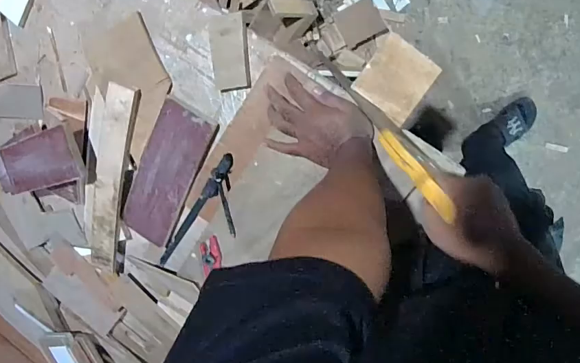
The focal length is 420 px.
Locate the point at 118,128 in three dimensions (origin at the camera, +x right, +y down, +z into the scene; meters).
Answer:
(-0.289, -0.078, 0.666)

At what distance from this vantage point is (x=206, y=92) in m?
0.656

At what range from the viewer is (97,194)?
2.395ft

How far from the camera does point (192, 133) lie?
67.2 cm

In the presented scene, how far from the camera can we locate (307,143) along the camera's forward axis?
0.598 metres

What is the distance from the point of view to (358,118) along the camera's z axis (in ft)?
1.882

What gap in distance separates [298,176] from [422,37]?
812 mm

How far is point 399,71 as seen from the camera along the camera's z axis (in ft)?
1.862

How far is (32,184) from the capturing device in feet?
2.337

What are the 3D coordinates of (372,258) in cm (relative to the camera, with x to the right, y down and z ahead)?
(6.0, 5.8, 30.7)

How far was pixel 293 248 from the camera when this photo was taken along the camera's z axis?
12.22 inches

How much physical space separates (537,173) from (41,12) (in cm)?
154.1

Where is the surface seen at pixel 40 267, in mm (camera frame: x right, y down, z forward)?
(-585, 224, 855)

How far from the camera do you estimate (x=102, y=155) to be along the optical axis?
27.45 inches

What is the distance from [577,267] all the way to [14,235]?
196.7 centimetres
